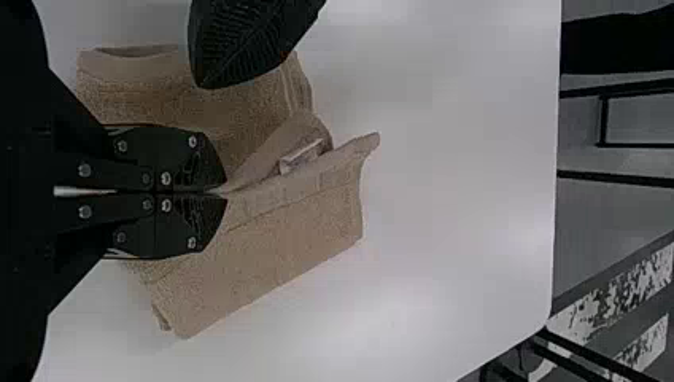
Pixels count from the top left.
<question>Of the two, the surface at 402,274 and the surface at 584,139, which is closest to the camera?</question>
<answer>The surface at 402,274 is the nearer one.</answer>
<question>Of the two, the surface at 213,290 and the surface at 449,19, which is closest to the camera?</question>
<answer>The surface at 213,290 is the nearer one.</answer>
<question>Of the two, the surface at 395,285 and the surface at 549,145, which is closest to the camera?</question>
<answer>The surface at 395,285 is the nearer one.</answer>
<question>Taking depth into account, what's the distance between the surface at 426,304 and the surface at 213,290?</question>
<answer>approx 28.8 cm</answer>
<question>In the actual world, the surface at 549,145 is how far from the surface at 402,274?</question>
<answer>It comes to 33.3 cm.</answer>
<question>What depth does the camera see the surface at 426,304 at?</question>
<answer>45.7 cm.</answer>
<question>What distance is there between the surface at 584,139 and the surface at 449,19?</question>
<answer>226.5 cm</answer>
